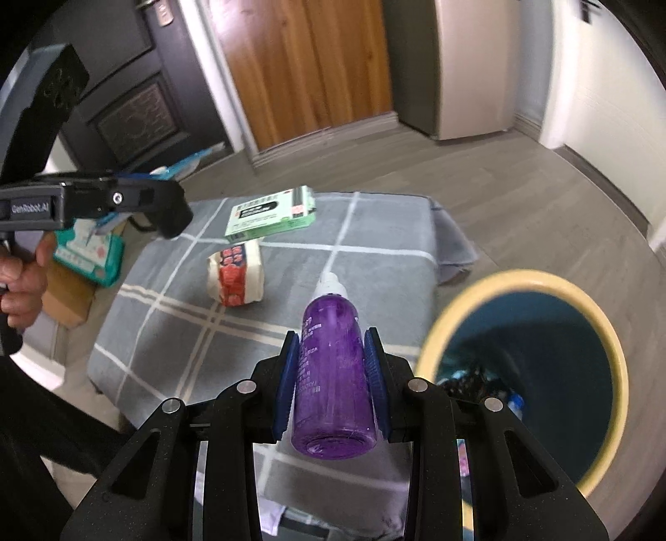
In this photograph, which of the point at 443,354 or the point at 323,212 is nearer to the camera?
the point at 443,354

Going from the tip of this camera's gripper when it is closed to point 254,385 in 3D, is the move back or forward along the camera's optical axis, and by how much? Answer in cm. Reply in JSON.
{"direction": "back", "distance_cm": 5.3}

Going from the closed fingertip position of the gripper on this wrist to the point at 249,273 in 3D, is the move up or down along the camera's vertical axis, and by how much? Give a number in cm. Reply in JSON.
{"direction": "up", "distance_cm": 3.9}

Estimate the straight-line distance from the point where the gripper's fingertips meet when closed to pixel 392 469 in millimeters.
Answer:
138

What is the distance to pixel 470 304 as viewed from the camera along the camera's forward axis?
0.683 feet

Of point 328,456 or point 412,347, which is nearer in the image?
point 328,456

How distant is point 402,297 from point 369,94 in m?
0.92

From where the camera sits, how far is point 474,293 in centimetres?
21.2

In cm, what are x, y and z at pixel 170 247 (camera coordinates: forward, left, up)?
(39.0, 29.1, 5.0)

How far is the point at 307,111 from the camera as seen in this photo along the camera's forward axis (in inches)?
31.14

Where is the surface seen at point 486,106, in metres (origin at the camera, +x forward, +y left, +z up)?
(0.753, -0.637, 0.705)

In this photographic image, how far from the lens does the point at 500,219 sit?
0.60 m

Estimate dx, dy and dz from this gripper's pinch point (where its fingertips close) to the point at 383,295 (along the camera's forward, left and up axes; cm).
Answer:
(13.7, -5.1, 1.5)

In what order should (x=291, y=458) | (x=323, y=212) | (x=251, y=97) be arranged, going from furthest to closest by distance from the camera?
1. (x=251, y=97)
2. (x=323, y=212)
3. (x=291, y=458)

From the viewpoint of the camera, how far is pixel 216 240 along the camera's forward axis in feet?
1.23

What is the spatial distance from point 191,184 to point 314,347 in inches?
47.54

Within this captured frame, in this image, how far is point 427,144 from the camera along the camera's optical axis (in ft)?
2.84

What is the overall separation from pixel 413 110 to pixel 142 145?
53.03 inches

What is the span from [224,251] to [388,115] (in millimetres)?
961

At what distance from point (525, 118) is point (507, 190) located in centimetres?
67.2

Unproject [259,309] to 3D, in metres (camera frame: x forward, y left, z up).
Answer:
(0.286, 0.086, -0.040)

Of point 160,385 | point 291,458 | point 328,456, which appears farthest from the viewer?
point 160,385

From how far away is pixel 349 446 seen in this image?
0.249 ft

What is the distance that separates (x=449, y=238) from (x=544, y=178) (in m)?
0.74

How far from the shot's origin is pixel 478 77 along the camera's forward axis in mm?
638

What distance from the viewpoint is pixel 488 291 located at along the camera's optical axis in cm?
21.2

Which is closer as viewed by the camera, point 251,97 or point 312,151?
point 251,97
